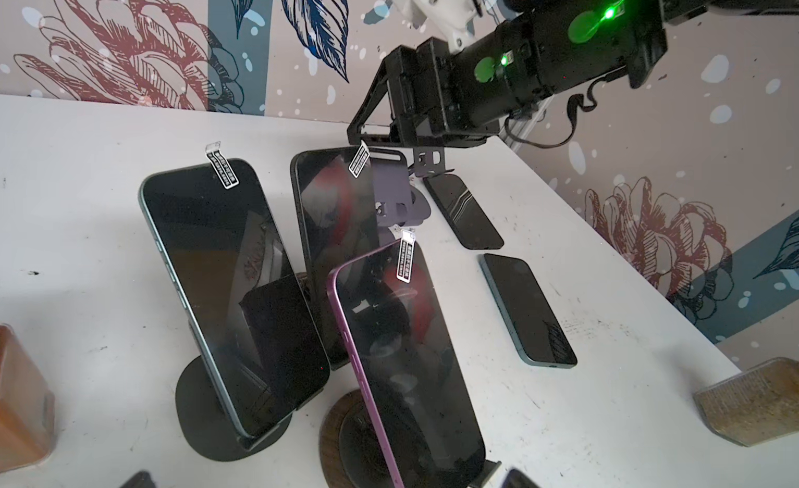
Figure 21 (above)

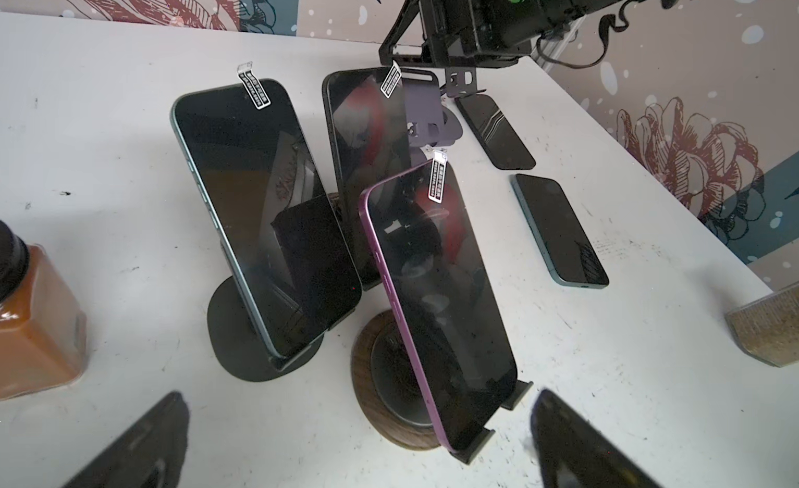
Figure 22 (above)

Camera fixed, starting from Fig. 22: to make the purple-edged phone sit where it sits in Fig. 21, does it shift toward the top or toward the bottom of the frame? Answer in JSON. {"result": "toward the bottom"}
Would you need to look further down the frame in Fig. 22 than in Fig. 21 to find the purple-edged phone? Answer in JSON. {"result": "no"}
